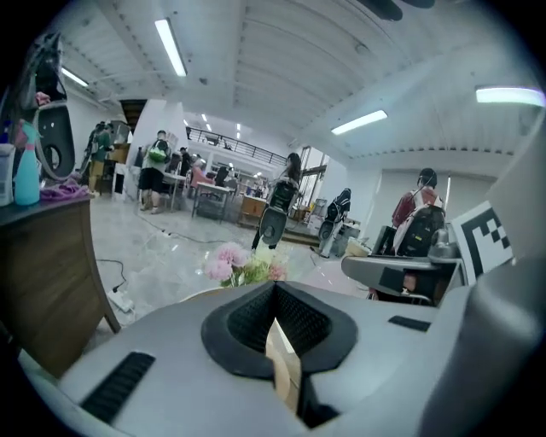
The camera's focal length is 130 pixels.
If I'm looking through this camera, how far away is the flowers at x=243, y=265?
12.1 inches or so.
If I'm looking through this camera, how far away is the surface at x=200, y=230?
79.5 inches or so.
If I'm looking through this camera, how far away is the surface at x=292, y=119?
104.0 inches or so.
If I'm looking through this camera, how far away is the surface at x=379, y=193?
108.2 inches or so.
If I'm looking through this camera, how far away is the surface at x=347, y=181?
141.7 inches or so.
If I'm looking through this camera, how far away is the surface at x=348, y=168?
141.8 inches or so.
